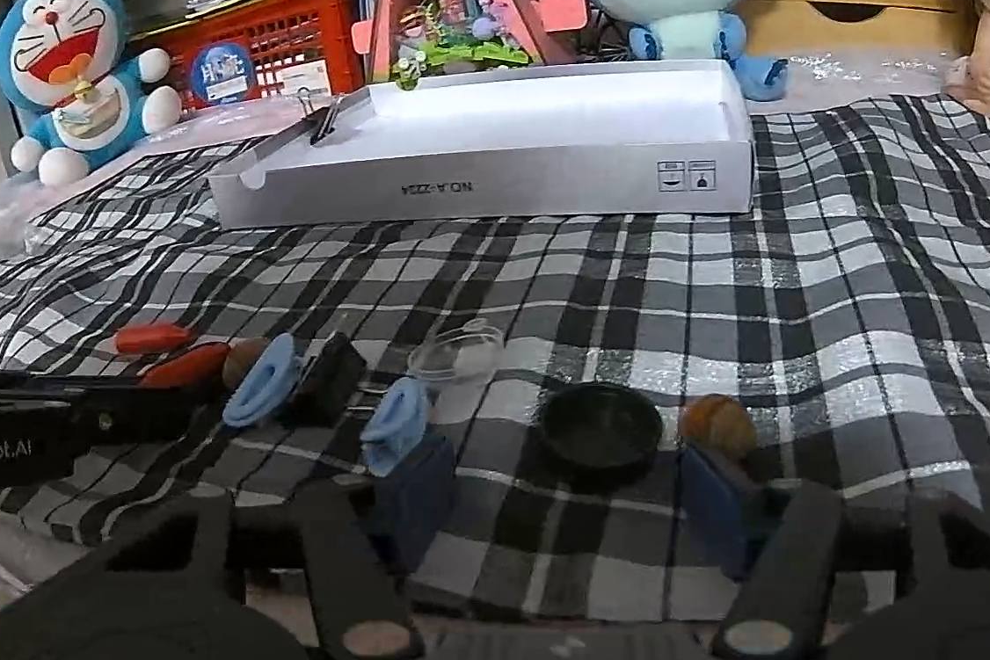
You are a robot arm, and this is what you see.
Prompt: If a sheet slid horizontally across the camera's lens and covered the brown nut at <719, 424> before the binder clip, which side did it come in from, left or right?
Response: Right

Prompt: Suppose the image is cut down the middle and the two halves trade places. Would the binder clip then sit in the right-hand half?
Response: Yes

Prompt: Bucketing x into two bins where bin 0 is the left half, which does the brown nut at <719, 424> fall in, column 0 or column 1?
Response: Column 1

